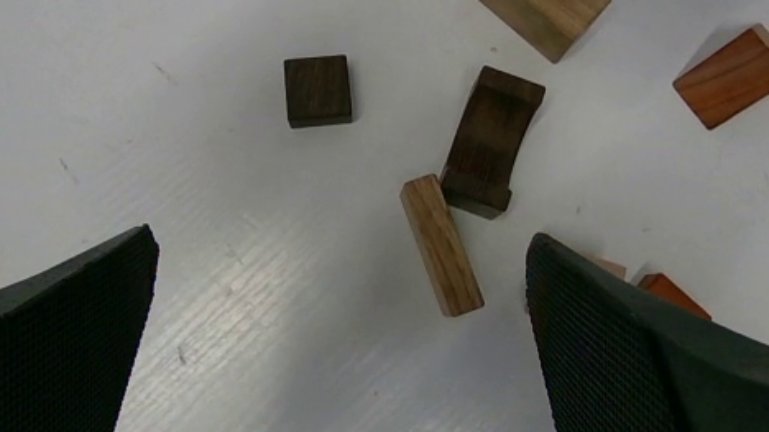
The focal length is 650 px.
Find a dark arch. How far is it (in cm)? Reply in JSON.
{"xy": [492, 142], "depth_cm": 29.6}
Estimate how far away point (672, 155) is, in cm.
30.9
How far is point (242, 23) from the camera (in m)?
0.320
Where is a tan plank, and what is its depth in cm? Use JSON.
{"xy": [441, 245], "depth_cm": 26.8}
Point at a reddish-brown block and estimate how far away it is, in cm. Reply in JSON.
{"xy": [735, 78], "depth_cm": 29.9}
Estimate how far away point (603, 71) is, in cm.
31.8
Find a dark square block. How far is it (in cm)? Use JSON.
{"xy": [317, 89], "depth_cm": 29.8}
